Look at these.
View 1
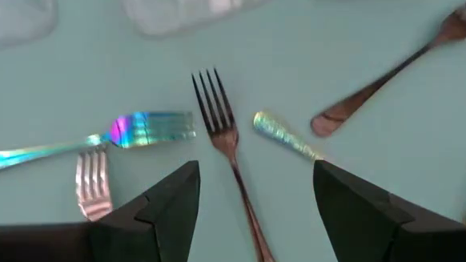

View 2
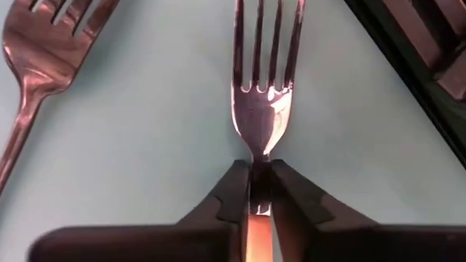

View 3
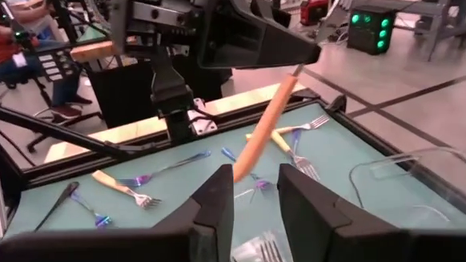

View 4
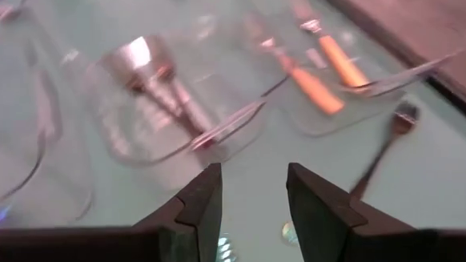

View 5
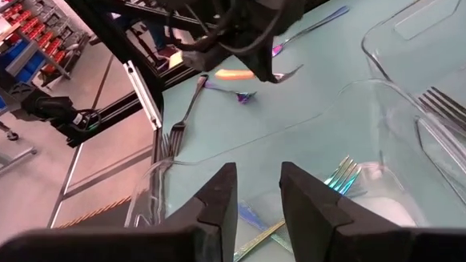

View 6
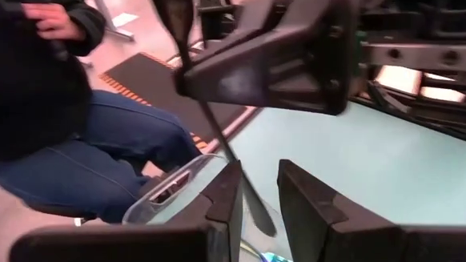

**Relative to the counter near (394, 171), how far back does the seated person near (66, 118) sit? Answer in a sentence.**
From the camera, the seated person near (66, 118) is more distant than the counter near (394, 171) by 24.2 cm.

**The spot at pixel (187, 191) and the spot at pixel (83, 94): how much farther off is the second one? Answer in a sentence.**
The depth gap between the spot at pixel (187, 191) and the farther spot at pixel (83, 94) is 25.2 cm.

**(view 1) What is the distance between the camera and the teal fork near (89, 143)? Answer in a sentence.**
The camera depth at the teal fork near (89, 143) is 21.4 cm.

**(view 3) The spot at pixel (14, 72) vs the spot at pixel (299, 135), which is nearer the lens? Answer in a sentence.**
Out of the spot at pixel (14, 72) and the spot at pixel (299, 135), closest to the camera is the spot at pixel (299, 135).

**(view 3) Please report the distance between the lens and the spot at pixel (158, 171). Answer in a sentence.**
The spot at pixel (158, 171) lies at roughly 56.1 cm from the camera.

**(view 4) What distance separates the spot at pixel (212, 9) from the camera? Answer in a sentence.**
Measured from the camera, the spot at pixel (212, 9) is 42.7 cm away.

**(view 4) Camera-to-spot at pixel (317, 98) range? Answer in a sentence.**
The distance between the lens and the spot at pixel (317, 98) is 33.2 cm.

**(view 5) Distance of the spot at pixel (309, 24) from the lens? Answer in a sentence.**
The spot at pixel (309, 24) lies at roughly 50.6 cm from the camera.

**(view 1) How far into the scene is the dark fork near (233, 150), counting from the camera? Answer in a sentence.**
From the lens, the dark fork near (233, 150) is about 21.6 cm away.

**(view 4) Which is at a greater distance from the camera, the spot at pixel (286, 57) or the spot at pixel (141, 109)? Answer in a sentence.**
Comparing how far the spot at pixel (286, 57) and the spot at pixel (141, 109) are from the camera, the farther is the spot at pixel (286, 57).

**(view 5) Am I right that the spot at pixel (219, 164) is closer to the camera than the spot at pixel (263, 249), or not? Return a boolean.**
false

